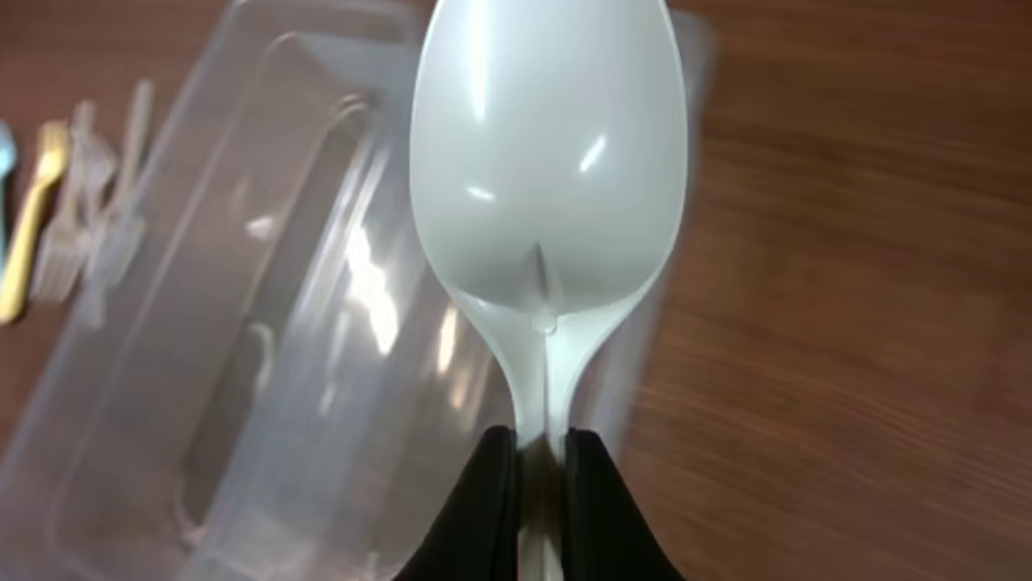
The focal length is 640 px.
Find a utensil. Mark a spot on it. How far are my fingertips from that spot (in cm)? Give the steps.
Where the fingertips would meet: at (540, 459), depth ≈ 9.5 cm
Utensil: at (56, 140), depth ≈ 50.4 cm
Ahead = object depth - fingertip depth = 50.4 - 9.5 = 40.9 cm
Right of the fingertips ≈ -38.7 cm
Down from the fingertips ≈ -10.1 cm
Total distance = √(ahead² + right² + down²) = √(40.9² + (-38.7)² + (-10.1)²) = 57.2 cm
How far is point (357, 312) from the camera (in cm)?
38.0
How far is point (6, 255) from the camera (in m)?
0.481
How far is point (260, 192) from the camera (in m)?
0.404
